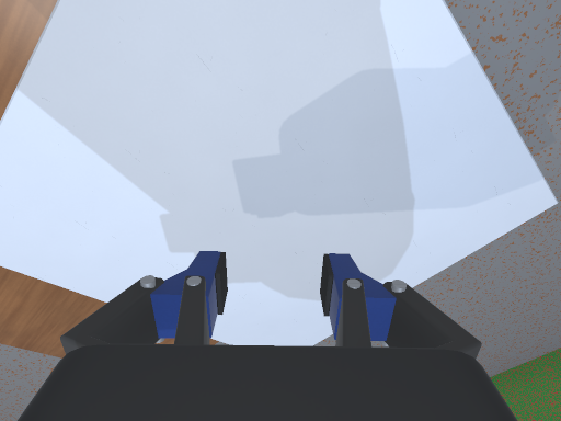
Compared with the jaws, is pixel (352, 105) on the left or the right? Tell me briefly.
I'm going with right.
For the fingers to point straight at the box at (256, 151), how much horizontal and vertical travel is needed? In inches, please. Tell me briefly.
Adjust 0.3 inches to the left and 1.6 inches up.
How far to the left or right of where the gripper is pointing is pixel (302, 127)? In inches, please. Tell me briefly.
I'd say 0.5 inches to the right.
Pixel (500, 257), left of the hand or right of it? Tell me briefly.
Going by the photo, right.
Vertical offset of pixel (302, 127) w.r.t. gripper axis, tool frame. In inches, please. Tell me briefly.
That's 2.0 inches up, gripper frame.
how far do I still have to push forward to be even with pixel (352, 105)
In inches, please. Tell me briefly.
About 1.3 inches, forward only.
